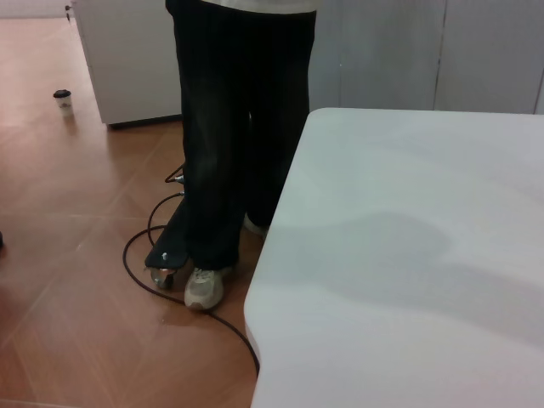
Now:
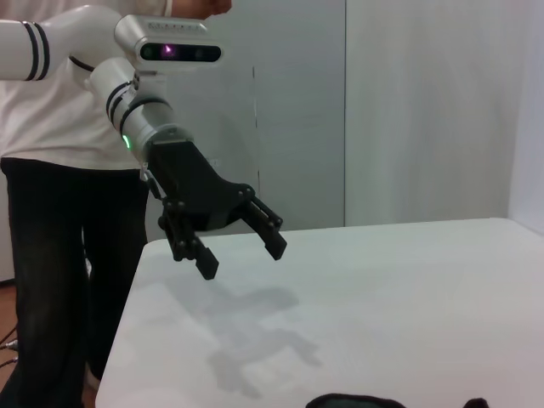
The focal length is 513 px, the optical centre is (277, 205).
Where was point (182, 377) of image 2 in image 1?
[339, 295]
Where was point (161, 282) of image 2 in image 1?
[323, 166]
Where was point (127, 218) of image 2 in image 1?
[291, 69]
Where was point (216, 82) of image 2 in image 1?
out of view
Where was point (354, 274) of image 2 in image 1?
out of view
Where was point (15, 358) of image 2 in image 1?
[182, 192]
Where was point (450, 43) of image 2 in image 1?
out of view
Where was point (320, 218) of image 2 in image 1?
[509, 85]
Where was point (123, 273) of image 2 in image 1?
[283, 127]
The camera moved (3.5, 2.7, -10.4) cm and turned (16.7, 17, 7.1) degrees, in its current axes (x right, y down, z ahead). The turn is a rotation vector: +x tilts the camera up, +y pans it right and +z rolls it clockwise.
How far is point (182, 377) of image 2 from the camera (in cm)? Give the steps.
Match in image 1: (339, 295)
Lens distortion: small
Without the rotation = (339, 295) rotated by (-16.7, -17, -7.1) degrees = (205, 464)
Shift in y = 464 − 377 = 87 px
Pixels from centre = 464 − 205 = 259 px
Depth = (focal length × move down − pixels from centre × move ahead) / shift = (513 × 2.7 − 259 × (-10.4)) / 87 = (1385.1 − (-2693.6)) / 87 = 4078.7 / 87 = 46.9 cm
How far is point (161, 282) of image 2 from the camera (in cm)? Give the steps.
Match in image 1: (323, 166)
Lens distortion: small
Without the rotation = (323, 166) rotated by (-16.7, -17, -7.1) degrees = (172, 323)
Shift in y = 323 − 282 = 41 px
Pixels from centre = 323 − 205 = 118 px
Depth = (focal length × move down − pixels from centre × move ahead) / shift = (513 × 2.7 − 118 × (-10.4)) / 41 = (1385.1 − (-1227.2)) / 41 = 2612.3 / 41 = 63.7 cm
